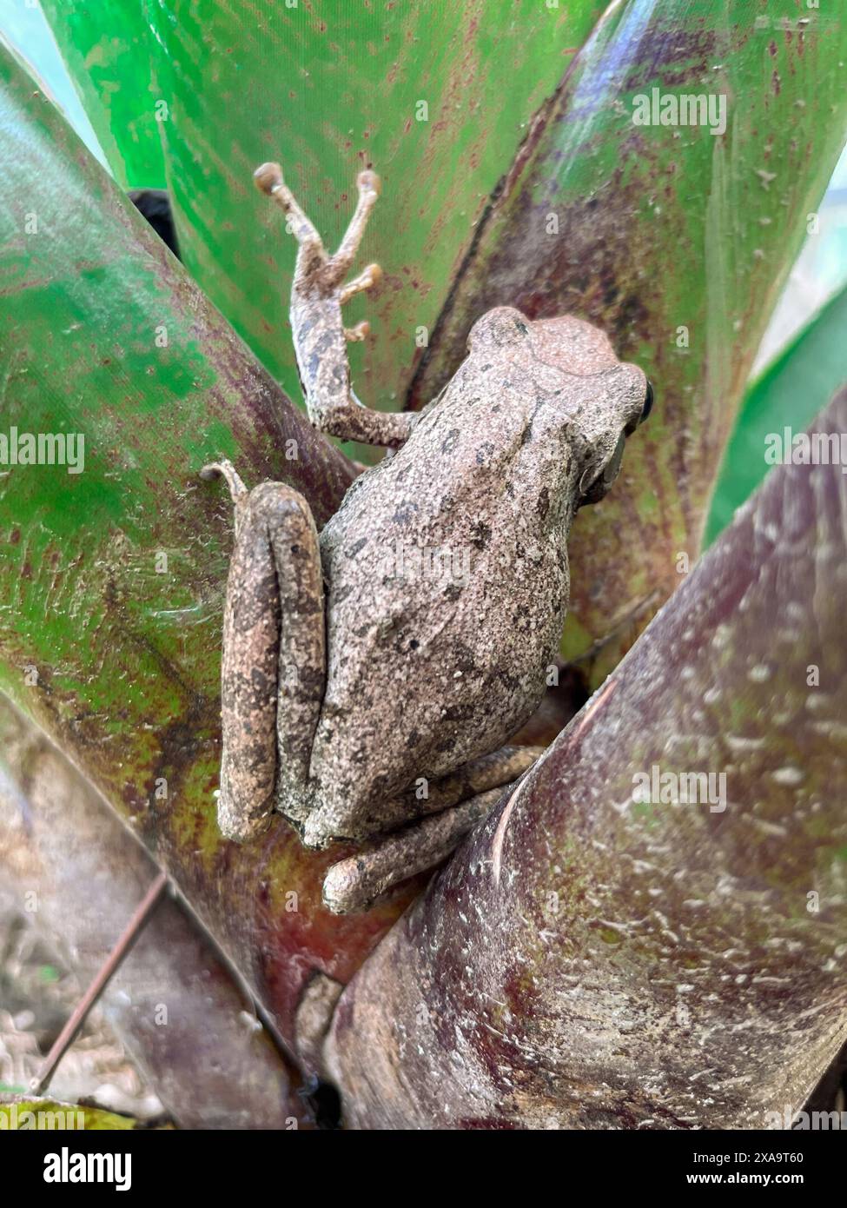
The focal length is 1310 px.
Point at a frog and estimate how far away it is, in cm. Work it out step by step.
Pixel: (407, 580)
Endpoints: (329, 906), (486, 315)
Apparent size = √((486 − 329)² + (906 − 315)²) = 611 px
Real size ≈ 5.4 cm
Depth = focal length × real size / apparent size = 1310 × 5.4 / 611 = 11.6 cm
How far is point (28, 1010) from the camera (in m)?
0.163
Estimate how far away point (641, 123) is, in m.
0.129
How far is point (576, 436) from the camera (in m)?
0.122
